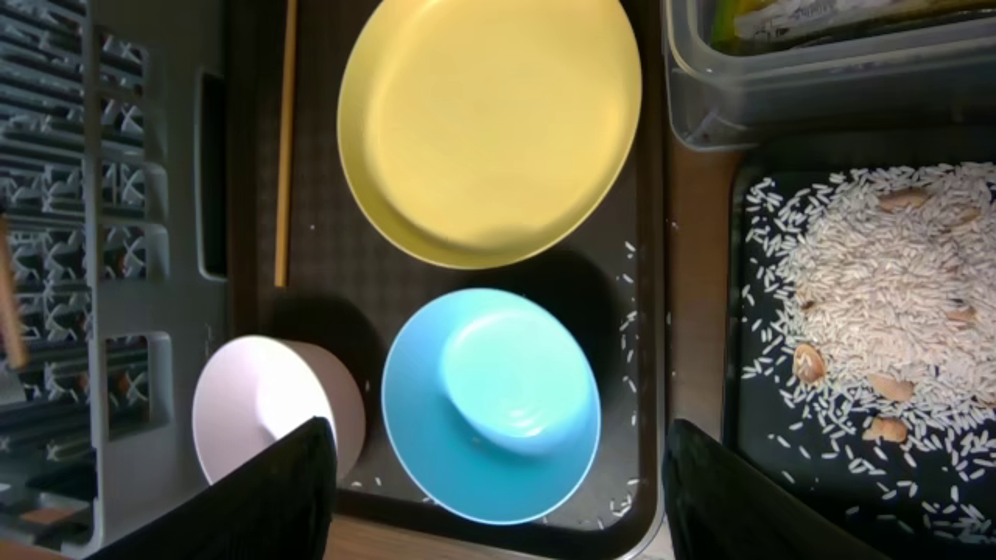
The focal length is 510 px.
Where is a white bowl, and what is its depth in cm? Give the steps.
Position in the image: (274, 381)
Edge pixels: (194, 411), (362, 405)
Span in pixels = sqrt((362 - 194)**2 + (411 - 405)**2) = 168 px
Physical span ~ 11.4 cm
Depth = focal length * physical span / span in pixels = 510 * 11.4 / 168 = 34.6 cm
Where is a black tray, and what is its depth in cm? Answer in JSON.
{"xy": [361, 285], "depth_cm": 33.7}
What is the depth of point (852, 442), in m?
0.23
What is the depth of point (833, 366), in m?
0.24
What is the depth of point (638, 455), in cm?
27.2
